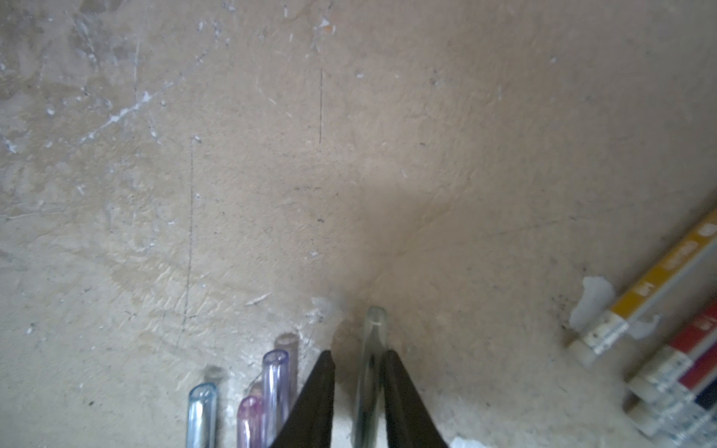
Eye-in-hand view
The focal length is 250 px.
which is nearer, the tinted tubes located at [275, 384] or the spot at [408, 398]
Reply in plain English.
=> Of the tinted tubes located at [275, 384] and the spot at [408, 398], the shallower in depth is the spot at [408, 398].
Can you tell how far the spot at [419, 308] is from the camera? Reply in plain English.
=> The spot at [419, 308] appears at a camera distance of 9.7 centimetres.
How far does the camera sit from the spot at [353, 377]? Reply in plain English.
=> From where the picture was taken, the spot at [353, 377] is about 9.9 centimetres away.
